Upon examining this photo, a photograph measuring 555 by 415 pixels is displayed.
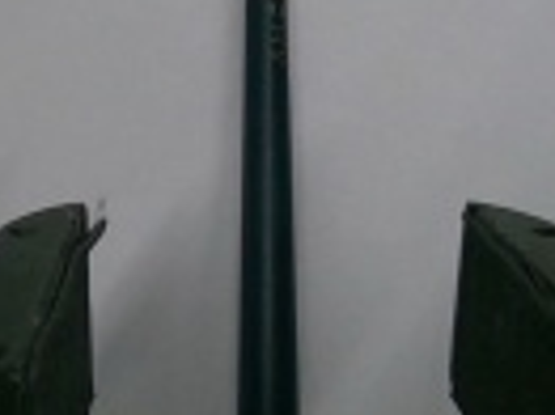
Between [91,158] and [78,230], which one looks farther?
[91,158]

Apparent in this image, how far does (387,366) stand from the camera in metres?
0.13

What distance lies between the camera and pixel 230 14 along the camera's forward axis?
0.14 metres

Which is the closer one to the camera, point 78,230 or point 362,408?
point 78,230

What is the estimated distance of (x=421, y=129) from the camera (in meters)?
0.14

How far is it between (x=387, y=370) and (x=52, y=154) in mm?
56

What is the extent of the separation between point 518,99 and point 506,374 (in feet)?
0.20

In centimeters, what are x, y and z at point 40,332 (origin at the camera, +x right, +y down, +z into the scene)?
(-2.0, 1.0, 7.5)

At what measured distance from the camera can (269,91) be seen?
5.26 inches

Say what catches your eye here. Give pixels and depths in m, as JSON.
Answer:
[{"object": "thin dark brush", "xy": [264, 243], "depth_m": 0.129}]

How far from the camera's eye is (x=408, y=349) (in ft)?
0.43

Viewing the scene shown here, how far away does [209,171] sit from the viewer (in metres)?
0.13

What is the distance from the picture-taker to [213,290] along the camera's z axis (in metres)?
0.13

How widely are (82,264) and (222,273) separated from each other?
36 mm

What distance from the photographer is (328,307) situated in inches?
5.11

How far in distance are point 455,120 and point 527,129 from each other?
0.01 m

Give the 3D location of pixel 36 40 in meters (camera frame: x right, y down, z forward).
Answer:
(-0.036, -0.025, 0.133)
